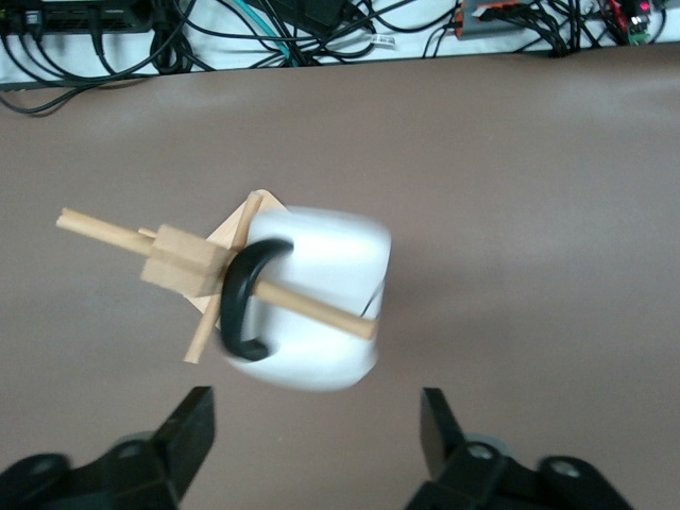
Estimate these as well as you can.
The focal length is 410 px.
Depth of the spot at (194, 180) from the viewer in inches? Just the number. 20.2
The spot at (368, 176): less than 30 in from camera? yes
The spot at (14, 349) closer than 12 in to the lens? no
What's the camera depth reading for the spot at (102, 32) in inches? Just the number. 20.3
